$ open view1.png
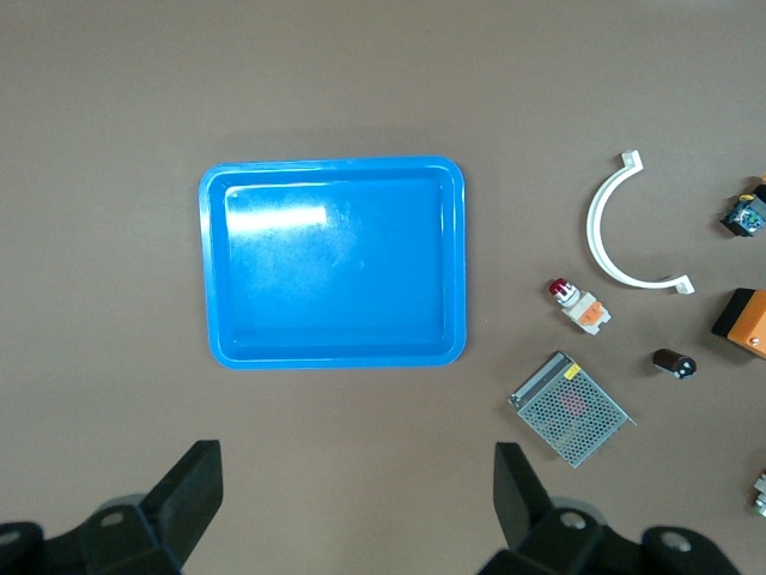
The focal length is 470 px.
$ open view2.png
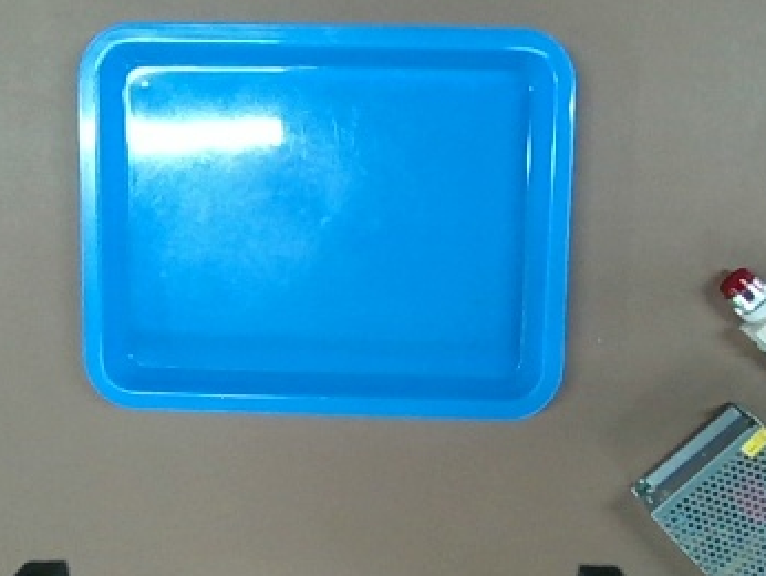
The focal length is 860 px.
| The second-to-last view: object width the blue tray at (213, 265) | 33.8 centimeters |
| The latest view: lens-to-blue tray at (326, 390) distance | 61.1 centimeters |
